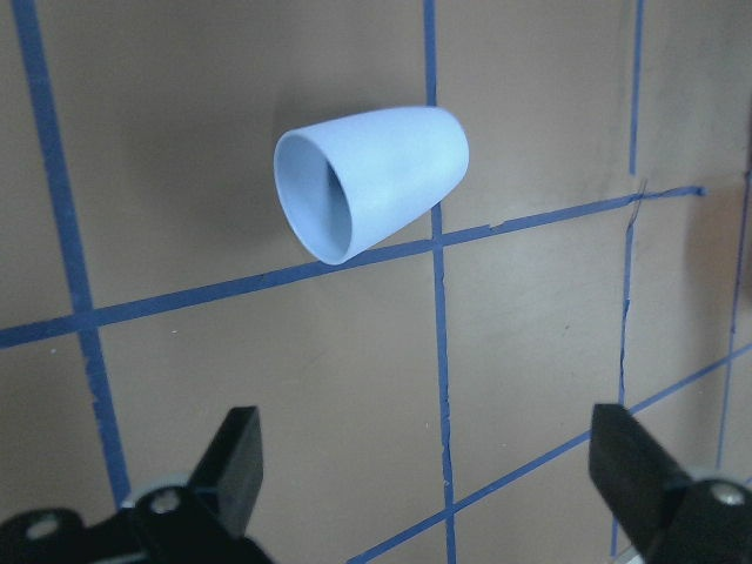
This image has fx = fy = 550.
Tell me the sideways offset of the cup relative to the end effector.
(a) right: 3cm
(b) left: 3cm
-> (b) left: 3cm
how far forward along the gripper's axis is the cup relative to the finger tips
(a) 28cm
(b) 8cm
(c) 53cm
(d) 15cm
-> (d) 15cm
